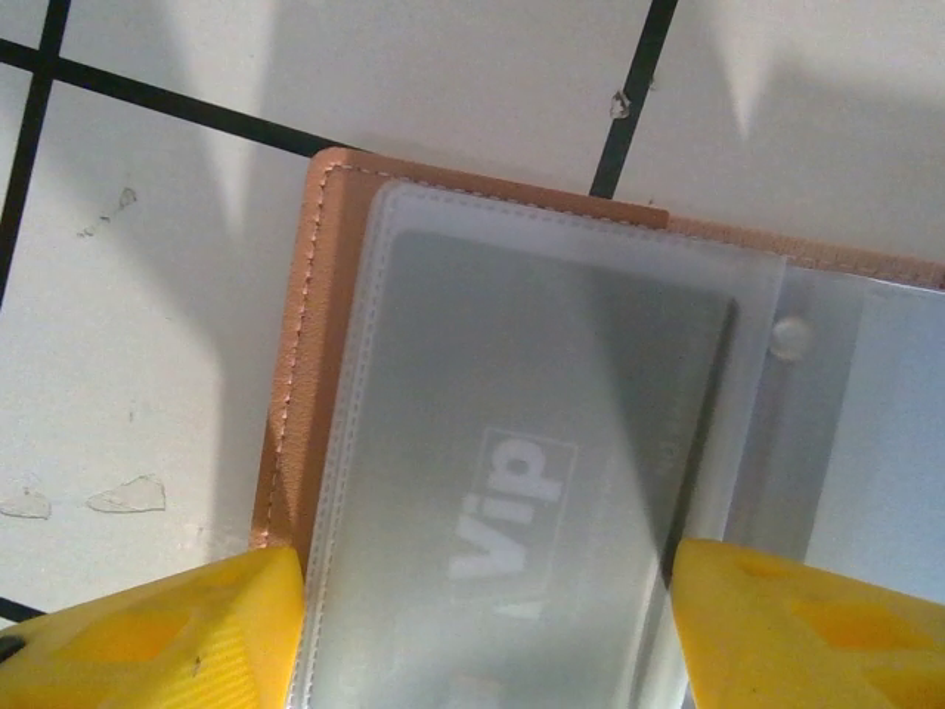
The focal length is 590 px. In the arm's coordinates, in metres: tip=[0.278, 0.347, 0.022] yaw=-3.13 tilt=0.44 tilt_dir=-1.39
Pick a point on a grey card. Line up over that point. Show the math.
Grey card: pixel (517, 488)
Going straight down, the gripper lands at: (485, 570)
Error right in the image ≈ 0.005 m
Error up in the image ≈ 0.014 m
Image right, in the arm's axes = (cos(yaw), sin(yaw)) = (cos(-3.13), sin(-3.13)) = (-1.000, -0.012)
Image up, in the arm's axes = (-sin(yaw), cos(yaw)) = (0.012, -1.000)
Move = error right × image right + error up × image up = 0.005 × (-1.000, -0.012) + 0.014 × (0.012, -1.000) = (-0.005, -0.014) m
Target = tip + move = (0.278, 0.347) + (-0.005, -0.014) = (0.273, 0.333) m
Length of the move = √((-0.005)² + (-0.014)²) = 0.015 m
Lined up already (within 0.02 m)? 0.015 < 0.02, so yes
